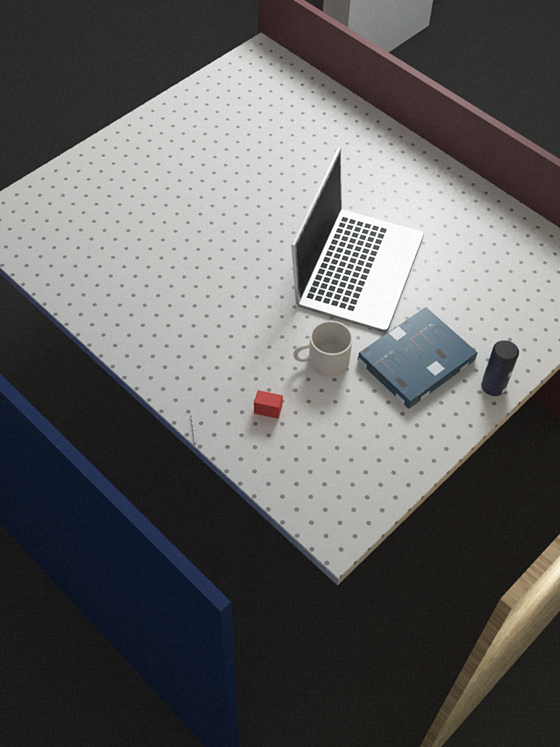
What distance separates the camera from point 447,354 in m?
2.094

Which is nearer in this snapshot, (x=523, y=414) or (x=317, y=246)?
(x=317, y=246)

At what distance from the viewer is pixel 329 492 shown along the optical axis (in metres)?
1.938

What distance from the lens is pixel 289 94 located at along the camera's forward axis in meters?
2.595

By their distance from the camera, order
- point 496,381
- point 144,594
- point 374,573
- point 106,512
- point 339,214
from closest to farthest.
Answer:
point 106,512 < point 144,594 < point 496,381 < point 339,214 < point 374,573

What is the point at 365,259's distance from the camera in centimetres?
226.2

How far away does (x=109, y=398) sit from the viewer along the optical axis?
110.37 inches

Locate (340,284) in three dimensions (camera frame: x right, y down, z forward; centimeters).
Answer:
(13.5, -20.1, 221.9)

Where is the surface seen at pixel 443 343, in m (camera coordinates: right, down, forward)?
(0.350, -0.063, 2.111)

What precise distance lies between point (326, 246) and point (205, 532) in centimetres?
82.4

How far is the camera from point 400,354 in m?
2.093

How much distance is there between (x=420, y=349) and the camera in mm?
2101

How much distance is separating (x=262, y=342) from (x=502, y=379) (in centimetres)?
51.3

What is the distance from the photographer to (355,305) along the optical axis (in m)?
2.187

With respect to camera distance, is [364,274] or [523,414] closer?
[364,274]

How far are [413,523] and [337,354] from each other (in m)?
0.757

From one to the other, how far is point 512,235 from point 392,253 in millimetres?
299
